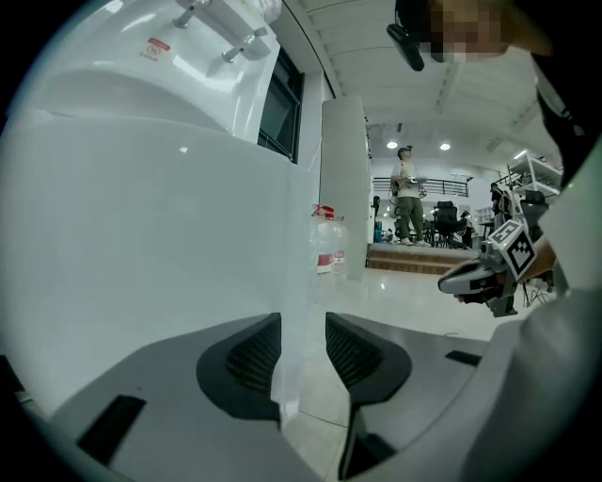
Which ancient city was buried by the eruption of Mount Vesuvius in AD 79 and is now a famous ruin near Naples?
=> Pompeii
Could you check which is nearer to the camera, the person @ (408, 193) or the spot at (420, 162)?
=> The person @ (408, 193)
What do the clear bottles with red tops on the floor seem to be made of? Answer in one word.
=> Plastic
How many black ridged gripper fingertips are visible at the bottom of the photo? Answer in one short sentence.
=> There are two black ridged fingertips.
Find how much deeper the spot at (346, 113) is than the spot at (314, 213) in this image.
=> 0.32 m
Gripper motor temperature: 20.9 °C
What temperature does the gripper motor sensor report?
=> 20.9 °C
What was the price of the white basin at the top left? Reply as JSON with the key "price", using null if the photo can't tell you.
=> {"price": null}
